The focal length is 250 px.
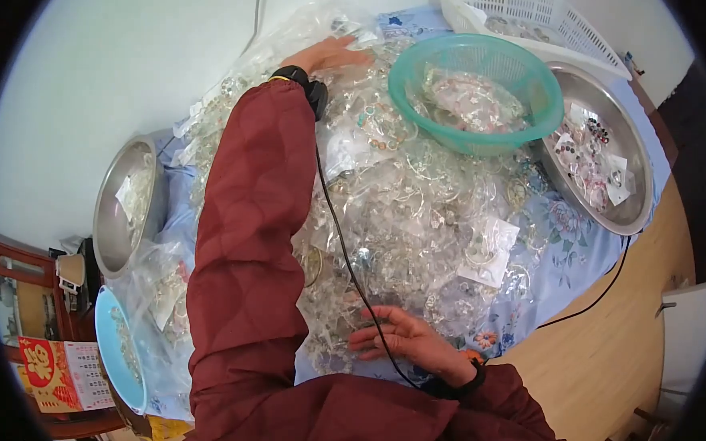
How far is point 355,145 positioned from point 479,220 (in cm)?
19.8

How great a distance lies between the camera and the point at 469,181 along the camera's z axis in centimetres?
30.8

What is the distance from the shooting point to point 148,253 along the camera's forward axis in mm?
348

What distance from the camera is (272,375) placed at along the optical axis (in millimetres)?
149

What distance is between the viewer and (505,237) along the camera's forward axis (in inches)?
12.14

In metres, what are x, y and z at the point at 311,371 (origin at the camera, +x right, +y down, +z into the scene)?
(-0.068, 0.244, 0.341)

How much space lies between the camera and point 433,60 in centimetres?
31.7

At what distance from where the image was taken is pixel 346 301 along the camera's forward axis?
1.087 feet

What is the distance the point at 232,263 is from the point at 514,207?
0.368 metres

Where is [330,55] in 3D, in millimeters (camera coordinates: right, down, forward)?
(-34, -239, 298)

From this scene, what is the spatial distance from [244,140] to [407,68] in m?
0.257

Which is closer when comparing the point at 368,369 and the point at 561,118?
the point at 561,118

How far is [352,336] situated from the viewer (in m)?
0.312

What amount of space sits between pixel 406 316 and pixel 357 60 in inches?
15.26

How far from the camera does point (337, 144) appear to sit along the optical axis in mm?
296

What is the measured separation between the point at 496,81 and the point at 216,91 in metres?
0.643

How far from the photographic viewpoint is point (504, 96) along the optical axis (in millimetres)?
293

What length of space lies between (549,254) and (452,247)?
18.4 cm

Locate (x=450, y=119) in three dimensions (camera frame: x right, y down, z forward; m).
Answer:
(0.141, -0.148, 0.318)
